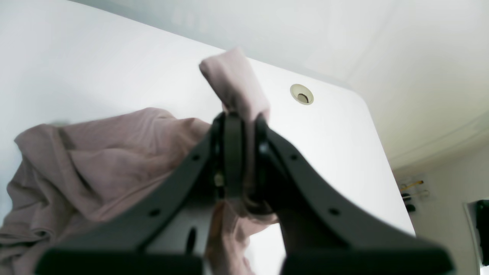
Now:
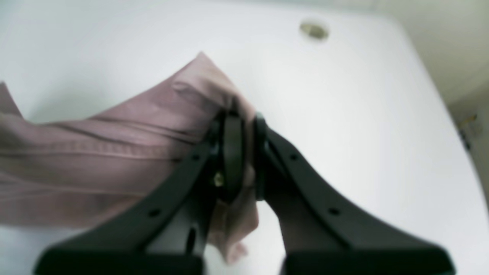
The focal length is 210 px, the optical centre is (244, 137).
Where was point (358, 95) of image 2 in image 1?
[332, 157]
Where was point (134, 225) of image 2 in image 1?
on the gripper
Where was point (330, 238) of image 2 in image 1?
on the gripper
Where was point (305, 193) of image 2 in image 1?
on the gripper
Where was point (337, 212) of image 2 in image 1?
on the gripper
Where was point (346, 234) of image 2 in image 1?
on the gripper
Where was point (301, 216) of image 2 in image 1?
on the gripper
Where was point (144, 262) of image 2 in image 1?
on the gripper
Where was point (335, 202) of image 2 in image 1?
on the gripper
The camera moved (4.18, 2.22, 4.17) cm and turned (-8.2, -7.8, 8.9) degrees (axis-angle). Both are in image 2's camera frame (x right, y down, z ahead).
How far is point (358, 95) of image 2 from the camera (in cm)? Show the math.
Match in image 1: (332, 157)
Lens distortion: small
Corrected for the turn = (332, 157) rotated by (8.2, 7.8, -8.9) degrees = (368, 110)
Parallax in y = 110 - 95 = 15 px
Pixels from centre = 110 - 137 = -27 px
Depth = (focal length · move down - pixels from centre · move ahead) / parallax = (210 · 2.22 - (-27) · 4.17) / 15 = (466.2 - (-112.59)) / 15 = 578.79 / 15 = 38.6 cm
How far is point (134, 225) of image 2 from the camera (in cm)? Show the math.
Match in image 1: it moves with the camera, so can't triangulate
Depth by eye ≈ 5.4 cm
